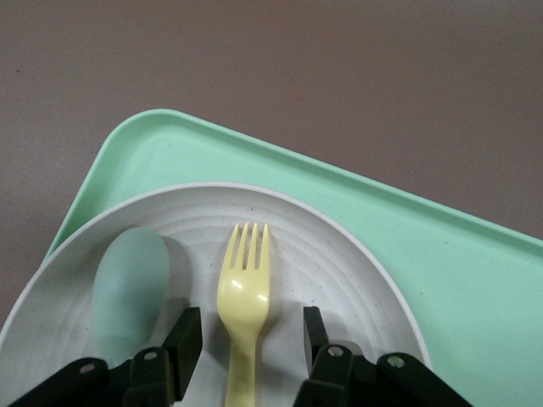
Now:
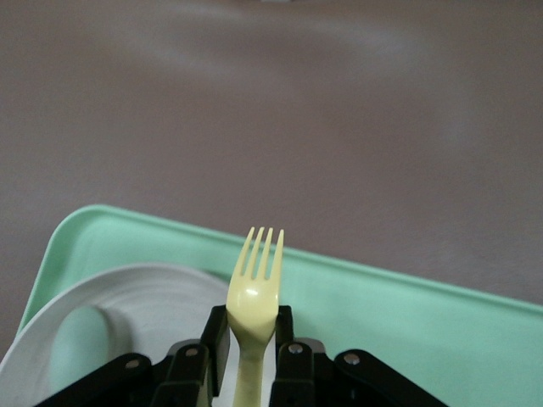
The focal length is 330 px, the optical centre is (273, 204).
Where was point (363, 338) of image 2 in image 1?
[484, 319]
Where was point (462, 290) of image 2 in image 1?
out of view
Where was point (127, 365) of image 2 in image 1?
on the gripper
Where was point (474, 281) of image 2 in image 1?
out of view
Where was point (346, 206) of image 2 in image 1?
[472, 159]
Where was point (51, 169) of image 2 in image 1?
[109, 68]
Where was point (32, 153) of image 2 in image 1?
[88, 47]
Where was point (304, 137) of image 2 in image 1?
[426, 74]
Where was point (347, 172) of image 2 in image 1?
[476, 121]
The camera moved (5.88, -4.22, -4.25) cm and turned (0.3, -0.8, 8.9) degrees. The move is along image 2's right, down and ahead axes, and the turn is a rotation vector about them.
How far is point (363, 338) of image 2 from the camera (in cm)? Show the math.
In image 1: (484, 319)
Lens distortion: small
Without the rotation = (484, 319) rotated by (-0.3, 0.8, -8.9) degrees = (507, 287)
Disparity in x = 507 - 363 = 144 px
Pixels from centre = 507 - 273 = 234 px
Depth = (focal length * move right - pixels from centre * move ahead) / disparity = (330 * 5.88 - 234 * (-4.25)) / 144 = (1940.4 - (-994.5)) / 144 = 2934.9 / 144 = 20.4 cm
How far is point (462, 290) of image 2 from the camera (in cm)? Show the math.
In image 1: out of view, so can't triangulate
Depth: about 19.8 cm
